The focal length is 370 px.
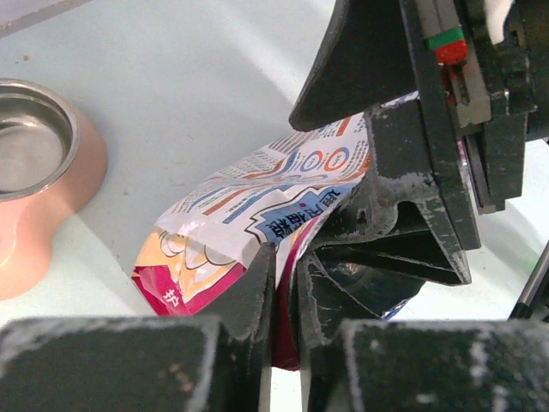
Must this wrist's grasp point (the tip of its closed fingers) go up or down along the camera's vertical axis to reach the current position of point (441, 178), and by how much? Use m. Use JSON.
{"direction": "up", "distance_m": 0.023}

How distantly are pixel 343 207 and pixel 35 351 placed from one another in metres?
0.111

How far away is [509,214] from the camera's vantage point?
1.796ft

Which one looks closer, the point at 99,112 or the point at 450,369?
the point at 450,369

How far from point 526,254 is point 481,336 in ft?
2.016

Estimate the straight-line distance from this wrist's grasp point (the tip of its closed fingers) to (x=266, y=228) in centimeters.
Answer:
3.9

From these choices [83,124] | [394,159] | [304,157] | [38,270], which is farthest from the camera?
[83,124]

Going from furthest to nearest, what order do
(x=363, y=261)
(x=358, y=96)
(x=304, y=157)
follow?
(x=304, y=157), (x=358, y=96), (x=363, y=261)

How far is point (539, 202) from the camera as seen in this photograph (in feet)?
1.873

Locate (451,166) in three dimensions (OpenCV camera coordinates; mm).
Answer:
(34, -8, 68)

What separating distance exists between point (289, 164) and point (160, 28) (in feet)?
1.046

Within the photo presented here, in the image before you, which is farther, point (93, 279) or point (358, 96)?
point (93, 279)

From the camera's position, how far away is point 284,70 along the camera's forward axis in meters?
0.544

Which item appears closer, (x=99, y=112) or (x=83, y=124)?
(x=83, y=124)

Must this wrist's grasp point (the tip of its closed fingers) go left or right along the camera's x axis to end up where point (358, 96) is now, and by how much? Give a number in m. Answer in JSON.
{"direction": "right", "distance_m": 0.038}

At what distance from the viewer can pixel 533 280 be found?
51.2 cm

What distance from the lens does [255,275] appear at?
0.349ft

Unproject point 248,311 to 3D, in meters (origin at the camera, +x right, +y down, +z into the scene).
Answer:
(-0.006, 0.023, 0.082)

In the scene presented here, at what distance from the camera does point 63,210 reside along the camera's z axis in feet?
1.281

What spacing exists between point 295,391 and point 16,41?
0.527 metres

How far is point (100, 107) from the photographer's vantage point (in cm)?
45.7

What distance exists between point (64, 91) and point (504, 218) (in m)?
0.630

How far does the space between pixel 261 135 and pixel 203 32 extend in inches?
7.14

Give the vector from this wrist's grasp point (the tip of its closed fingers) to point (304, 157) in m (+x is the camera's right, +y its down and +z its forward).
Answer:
(0.022, -0.062, 0.189)

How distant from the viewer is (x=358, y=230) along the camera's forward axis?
12.3 cm

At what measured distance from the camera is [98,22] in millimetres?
500

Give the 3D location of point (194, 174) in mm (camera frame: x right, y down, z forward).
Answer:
(-97, -38, 454)
